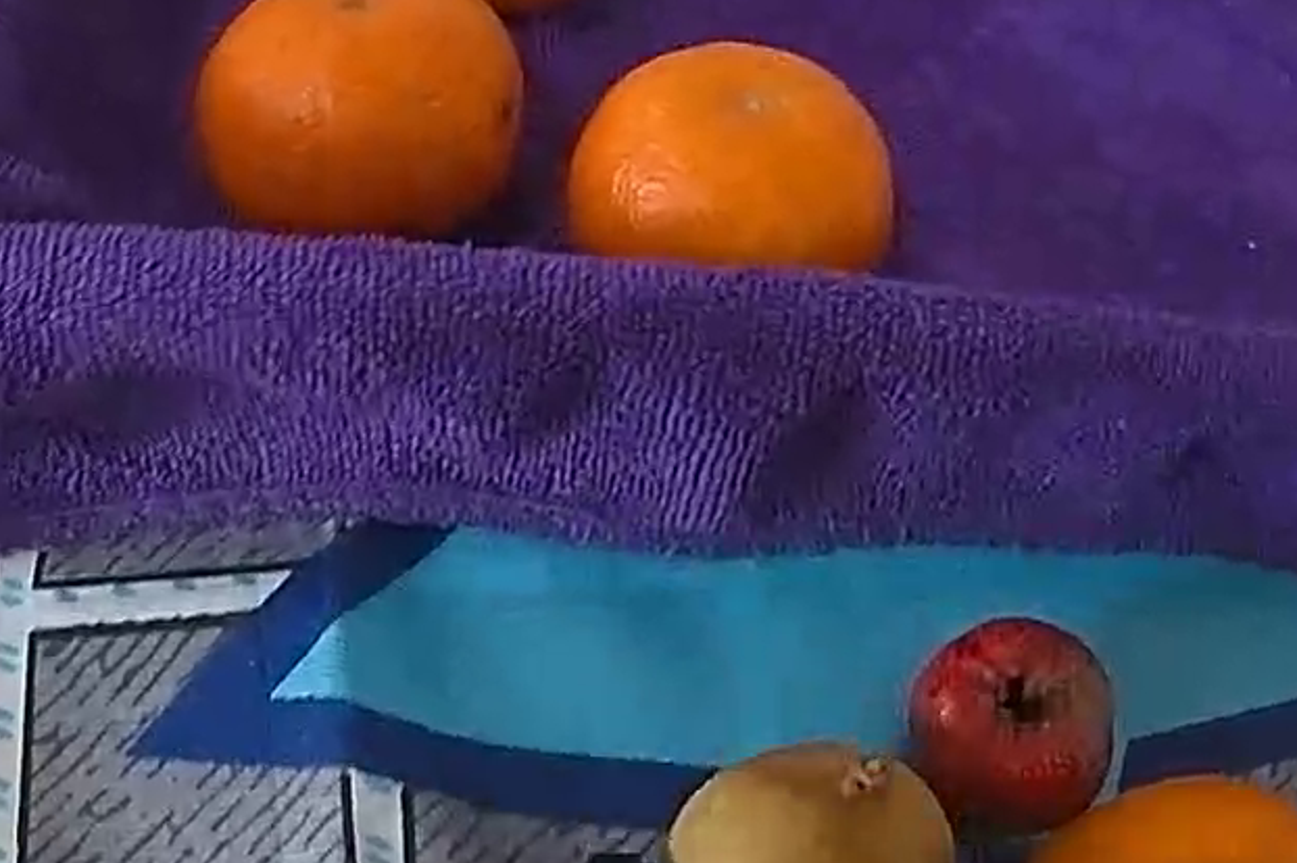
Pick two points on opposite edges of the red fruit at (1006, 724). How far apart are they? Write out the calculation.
Physical span ≈ 2.2 cm
Opposite edges: (908, 724), (1112, 724)
Span in the image = 1112 - 908 = 204 px
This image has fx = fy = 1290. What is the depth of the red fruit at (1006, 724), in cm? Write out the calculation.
Distance from the camera = focal length * physical span / span in the image = 1290 * 2.2 / 204 = 13.9 cm
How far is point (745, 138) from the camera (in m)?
0.141
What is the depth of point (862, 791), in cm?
11.6
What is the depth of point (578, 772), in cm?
13.2
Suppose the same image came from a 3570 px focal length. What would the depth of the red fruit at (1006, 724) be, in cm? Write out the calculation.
Distance from the camera = focal length * physical span / span in the image = 3570 * 2.2 / 204 = 38.5 cm
